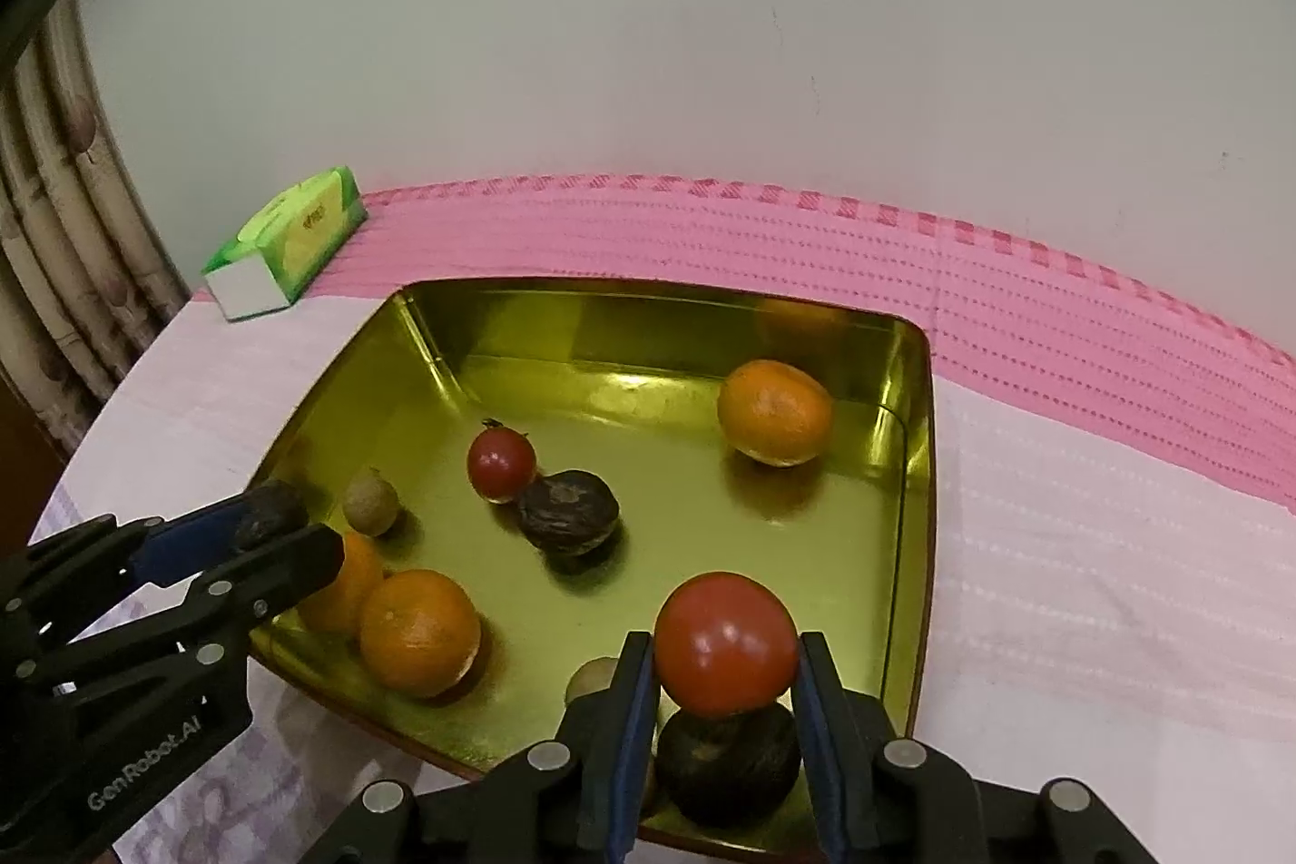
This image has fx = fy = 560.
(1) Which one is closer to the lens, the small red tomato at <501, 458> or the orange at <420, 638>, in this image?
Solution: Looks like the orange.
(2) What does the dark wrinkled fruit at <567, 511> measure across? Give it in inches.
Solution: Maybe 1.3 inches.
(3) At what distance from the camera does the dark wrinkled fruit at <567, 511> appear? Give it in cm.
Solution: It's 18.0 centimetres away.
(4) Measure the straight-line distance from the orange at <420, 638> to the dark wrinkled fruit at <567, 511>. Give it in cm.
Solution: Roughly 6.4 centimetres in a straight line.
